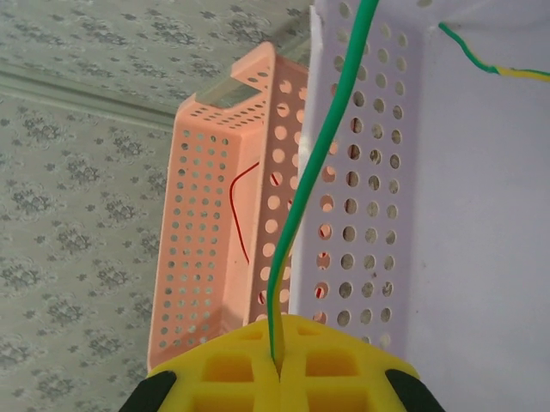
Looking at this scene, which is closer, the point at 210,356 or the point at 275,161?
the point at 210,356

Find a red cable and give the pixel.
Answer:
[235,215]

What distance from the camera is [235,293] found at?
1.256 feet

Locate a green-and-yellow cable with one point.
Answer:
(314,163)

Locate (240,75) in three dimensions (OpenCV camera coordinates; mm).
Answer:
(-27, -99, 253)

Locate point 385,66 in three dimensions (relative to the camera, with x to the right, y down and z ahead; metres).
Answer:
(0.063, -0.081, 0.193)

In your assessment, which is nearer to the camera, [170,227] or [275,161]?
[275,161]

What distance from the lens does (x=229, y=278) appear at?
0.40 metres

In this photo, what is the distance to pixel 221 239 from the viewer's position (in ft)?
1.32

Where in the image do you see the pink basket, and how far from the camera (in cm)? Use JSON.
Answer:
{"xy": [202, 257], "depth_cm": 39.3}

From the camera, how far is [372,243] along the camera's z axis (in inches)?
7.43

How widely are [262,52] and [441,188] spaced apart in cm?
13.8

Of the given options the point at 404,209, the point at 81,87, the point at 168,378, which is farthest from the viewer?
the point at 81,87

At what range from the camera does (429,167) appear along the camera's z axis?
0.20 m

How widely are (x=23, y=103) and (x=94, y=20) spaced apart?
0.827 ft

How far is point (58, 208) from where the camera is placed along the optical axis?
21.21 inches

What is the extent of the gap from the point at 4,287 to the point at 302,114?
21.25 inches

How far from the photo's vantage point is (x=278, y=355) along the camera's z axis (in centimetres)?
6.9

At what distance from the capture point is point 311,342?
0.07 metres

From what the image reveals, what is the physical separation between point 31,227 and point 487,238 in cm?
60.3
